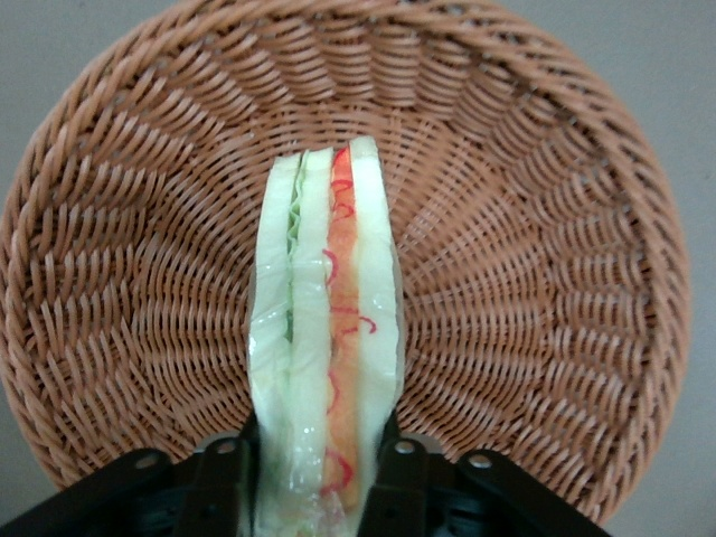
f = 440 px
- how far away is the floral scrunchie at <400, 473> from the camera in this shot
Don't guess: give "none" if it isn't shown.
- none
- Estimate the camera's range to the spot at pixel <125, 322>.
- About 0.225 meters.
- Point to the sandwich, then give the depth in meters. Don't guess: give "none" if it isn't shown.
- <327, 336>, 0.134 meters
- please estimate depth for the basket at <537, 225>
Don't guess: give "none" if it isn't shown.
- Roughly 0.215 meters from the viewpoint.
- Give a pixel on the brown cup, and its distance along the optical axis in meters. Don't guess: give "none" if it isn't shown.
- none
